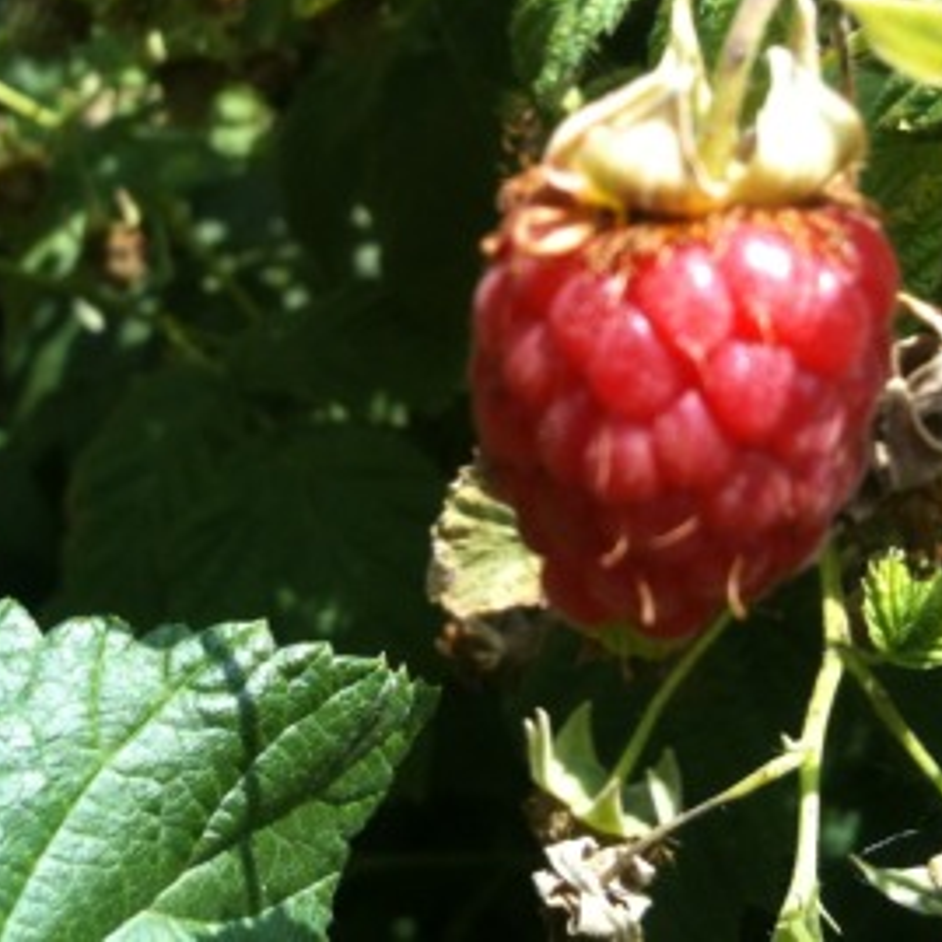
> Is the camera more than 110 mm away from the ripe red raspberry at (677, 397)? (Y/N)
Y
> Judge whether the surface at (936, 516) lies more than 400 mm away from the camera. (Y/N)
N
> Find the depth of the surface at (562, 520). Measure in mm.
approx. 187 mm
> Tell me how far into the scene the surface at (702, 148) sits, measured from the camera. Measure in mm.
approx. 186 mm
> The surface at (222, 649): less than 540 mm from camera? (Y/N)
Y
